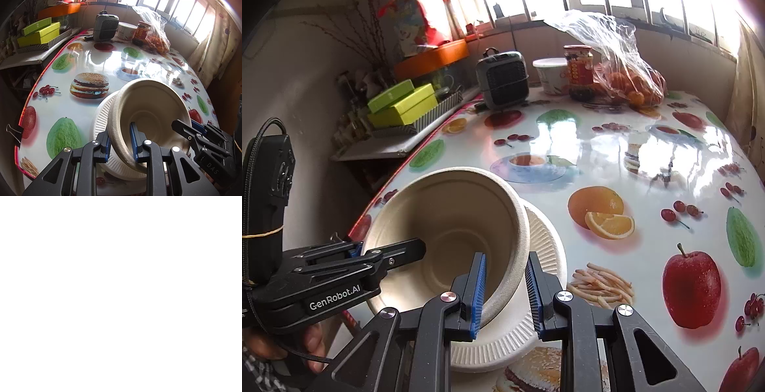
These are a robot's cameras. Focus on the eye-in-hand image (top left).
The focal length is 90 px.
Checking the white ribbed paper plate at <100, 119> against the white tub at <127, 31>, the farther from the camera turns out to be the white tub.
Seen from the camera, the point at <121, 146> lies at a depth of 0.08 m.
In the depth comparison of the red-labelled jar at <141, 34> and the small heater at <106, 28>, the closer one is the small heater.
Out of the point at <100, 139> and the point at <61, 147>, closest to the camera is the point at <100, 139>.
